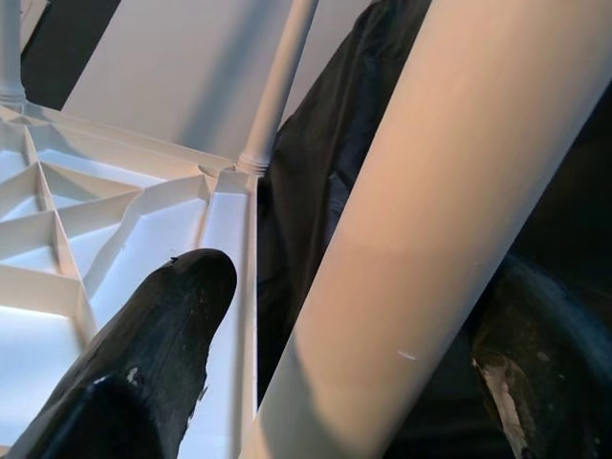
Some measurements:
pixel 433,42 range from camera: 70 mm
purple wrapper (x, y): Not in this picture
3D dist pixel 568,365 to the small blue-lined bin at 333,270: Can't see any small blue-lined bin
